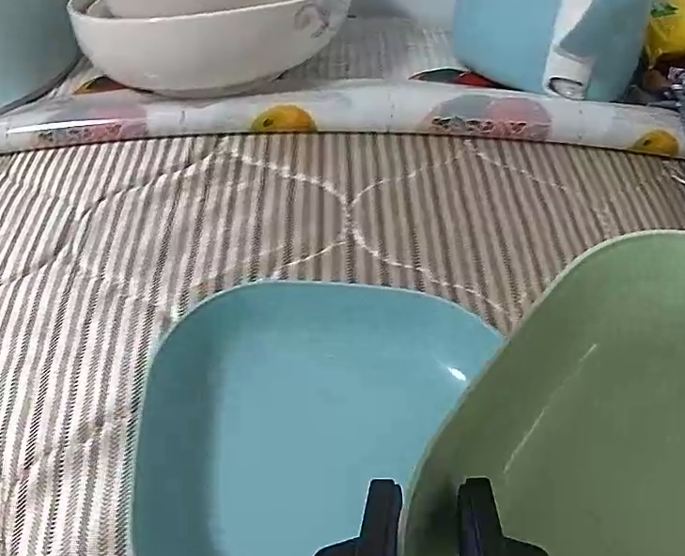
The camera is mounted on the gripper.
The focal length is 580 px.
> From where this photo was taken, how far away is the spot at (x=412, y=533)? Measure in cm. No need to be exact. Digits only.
11
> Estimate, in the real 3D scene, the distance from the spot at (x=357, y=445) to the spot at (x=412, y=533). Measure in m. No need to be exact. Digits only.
0.10
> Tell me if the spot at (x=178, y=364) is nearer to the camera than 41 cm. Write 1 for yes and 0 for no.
1
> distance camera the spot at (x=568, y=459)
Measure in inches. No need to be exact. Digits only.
5
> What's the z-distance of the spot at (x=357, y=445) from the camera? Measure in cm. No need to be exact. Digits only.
21
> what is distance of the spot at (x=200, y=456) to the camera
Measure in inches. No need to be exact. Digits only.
8
